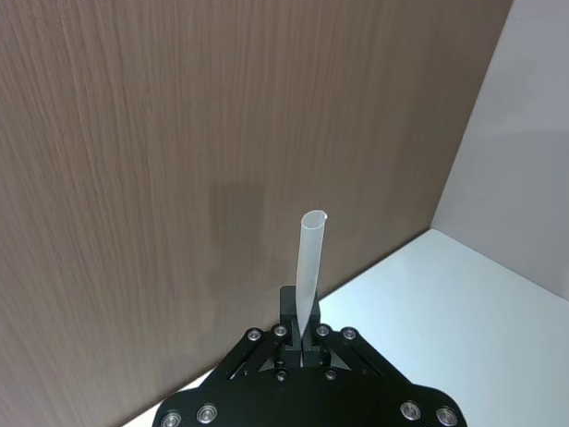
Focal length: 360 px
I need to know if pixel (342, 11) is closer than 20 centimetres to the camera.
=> No.
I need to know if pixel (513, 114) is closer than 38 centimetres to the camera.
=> No.
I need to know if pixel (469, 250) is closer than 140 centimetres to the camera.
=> Yes.
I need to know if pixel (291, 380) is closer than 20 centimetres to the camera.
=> Yes.
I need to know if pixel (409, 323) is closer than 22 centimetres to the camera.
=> No.
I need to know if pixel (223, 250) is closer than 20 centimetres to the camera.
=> No.
